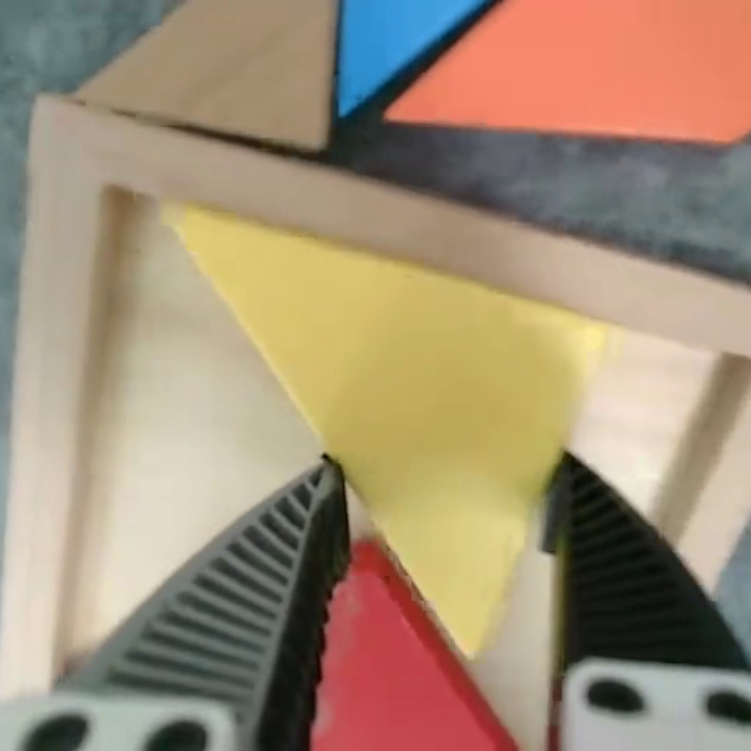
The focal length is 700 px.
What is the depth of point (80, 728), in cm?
7.1
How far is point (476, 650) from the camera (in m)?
0.134
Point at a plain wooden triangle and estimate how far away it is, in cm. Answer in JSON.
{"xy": [233, 71], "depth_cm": 9.4}
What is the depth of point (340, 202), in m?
0.101
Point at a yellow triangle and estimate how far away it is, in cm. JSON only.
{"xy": [406, 366], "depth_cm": 11.2}
